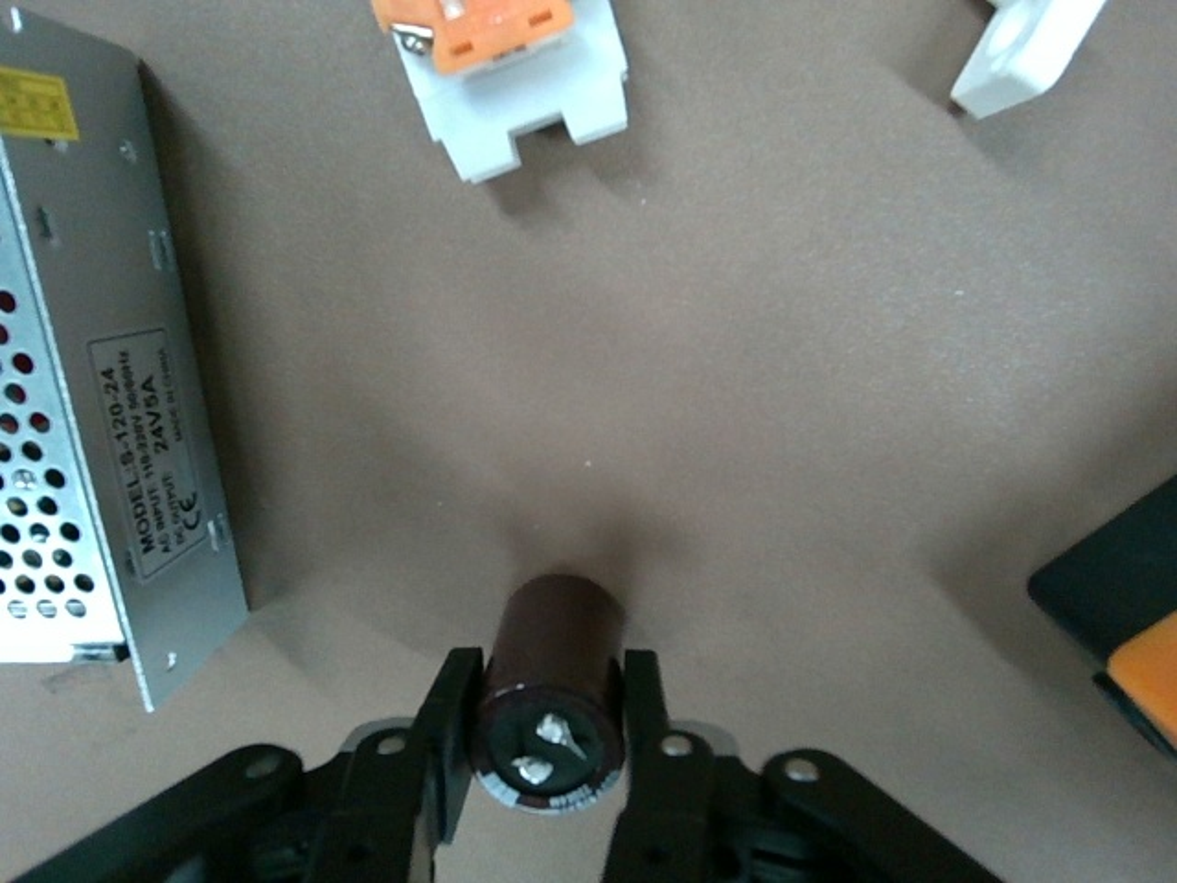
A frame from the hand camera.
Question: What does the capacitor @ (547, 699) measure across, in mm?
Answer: 26

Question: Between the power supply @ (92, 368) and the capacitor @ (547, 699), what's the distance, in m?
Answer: 0.101

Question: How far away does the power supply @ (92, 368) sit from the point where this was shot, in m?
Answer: 0.126

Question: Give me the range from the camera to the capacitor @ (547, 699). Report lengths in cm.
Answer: 12.9

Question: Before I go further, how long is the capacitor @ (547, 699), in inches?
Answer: 1.9

